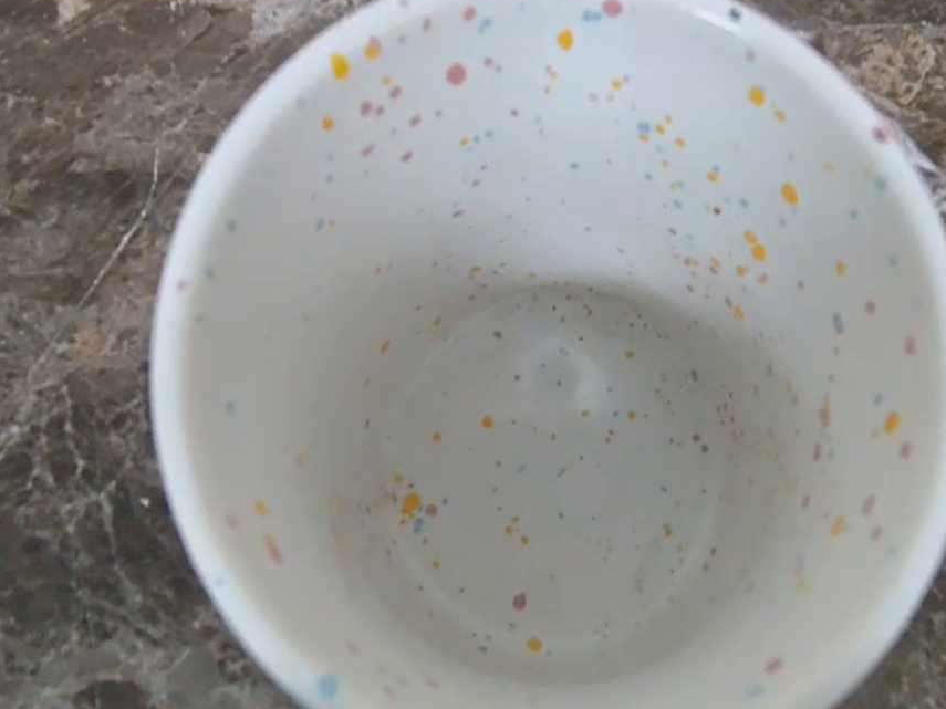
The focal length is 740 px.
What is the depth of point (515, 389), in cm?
13.4
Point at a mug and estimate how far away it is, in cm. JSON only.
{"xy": [561, 320], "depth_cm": 13.5}
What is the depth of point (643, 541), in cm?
13.0
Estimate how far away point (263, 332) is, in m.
0.092
